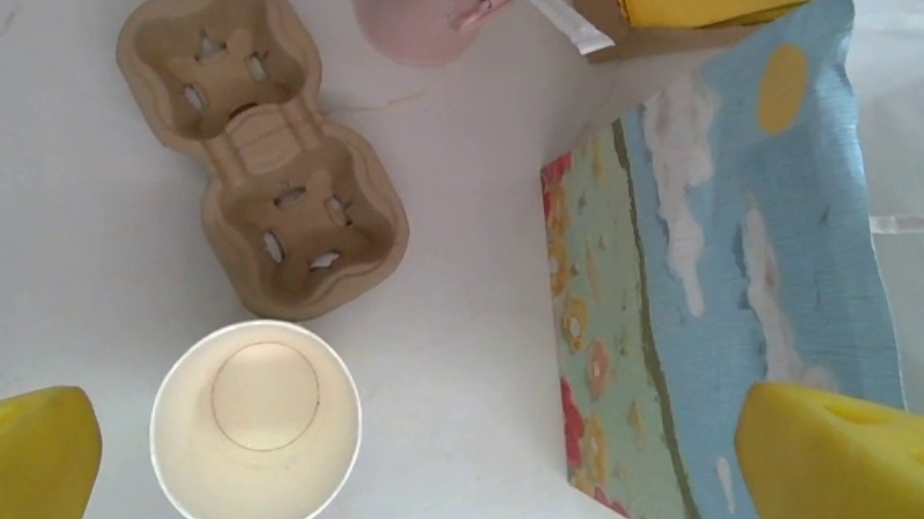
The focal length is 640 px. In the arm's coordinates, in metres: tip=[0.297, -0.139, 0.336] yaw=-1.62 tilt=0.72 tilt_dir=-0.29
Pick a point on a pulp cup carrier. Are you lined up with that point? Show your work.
Pulp cup carrier: pixel (262, 166)
Going straight down, the gripper lands at: (322, 366)
Error right in the image: about -0.033 m
Error up in the image: about 0.109 m
Image right, in the arm's axes = (cos(yaw), sin(yaw)) = (cos(-1.62), sin(-1.62)) = (-0.049, -0.999)
Image up, in the arm's axes = (-sin(yaw), cos(yaw)) = (0.999, -0.049)
Move = error right * image right + error up * image up = -0.033 * (-0.049, -0.999) + 0.109 * (0.999, -0.049) = (0.111, 0.028) m
Target = tip + move = (0.297, -0.139) + (0.111, 0.028) = (0.408, -0.111) m
Length of the move = sqrt(0.111^2 + 0.028^2) = 0.114 m
Lined up (within 0.02 m)? 0.114 >= 0.02, so no
